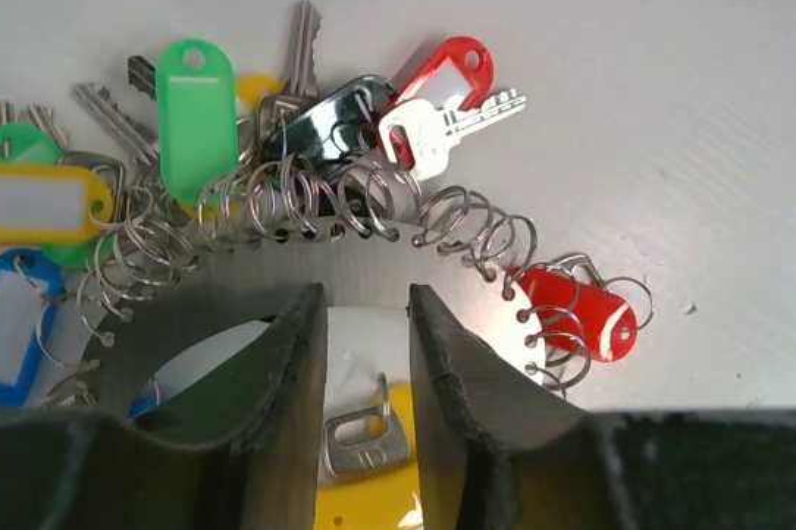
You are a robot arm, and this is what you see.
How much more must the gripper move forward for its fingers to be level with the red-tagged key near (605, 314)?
2.3 cm.

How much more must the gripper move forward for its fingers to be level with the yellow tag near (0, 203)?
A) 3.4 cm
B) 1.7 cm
A

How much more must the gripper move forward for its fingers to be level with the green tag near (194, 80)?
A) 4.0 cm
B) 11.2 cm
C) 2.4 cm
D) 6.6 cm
D

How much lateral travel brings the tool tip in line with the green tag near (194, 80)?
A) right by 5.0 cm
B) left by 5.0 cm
B

